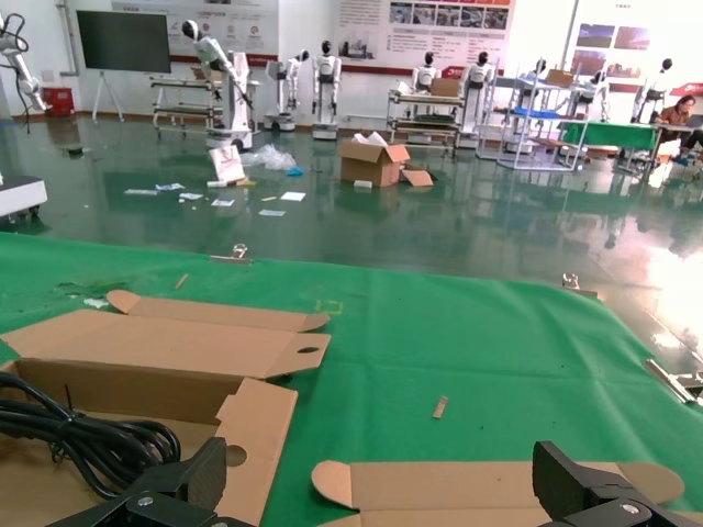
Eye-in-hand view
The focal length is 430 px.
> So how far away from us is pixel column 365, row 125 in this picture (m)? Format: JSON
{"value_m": 6.036}
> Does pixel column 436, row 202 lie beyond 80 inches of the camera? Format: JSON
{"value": true}
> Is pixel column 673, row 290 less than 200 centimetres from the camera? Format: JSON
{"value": false}
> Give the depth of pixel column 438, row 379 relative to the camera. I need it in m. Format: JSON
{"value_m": 0.491}
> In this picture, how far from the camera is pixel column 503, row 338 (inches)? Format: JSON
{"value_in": 22.5}
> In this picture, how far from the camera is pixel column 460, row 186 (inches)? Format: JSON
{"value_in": 169.3}
